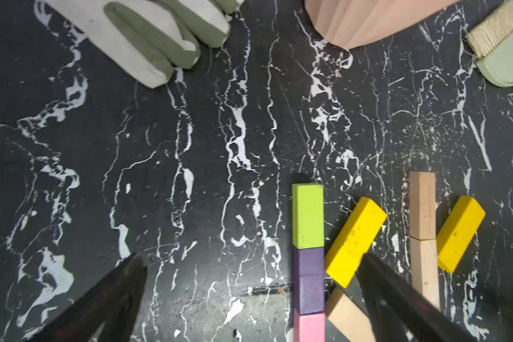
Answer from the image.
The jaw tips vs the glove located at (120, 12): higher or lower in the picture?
lower

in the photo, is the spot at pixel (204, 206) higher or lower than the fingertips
higher

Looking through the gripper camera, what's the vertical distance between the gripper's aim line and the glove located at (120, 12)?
9.7 cm up

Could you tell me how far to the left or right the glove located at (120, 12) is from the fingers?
12.7 cm to the left

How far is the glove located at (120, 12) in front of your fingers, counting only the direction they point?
approx. 17.1 cm

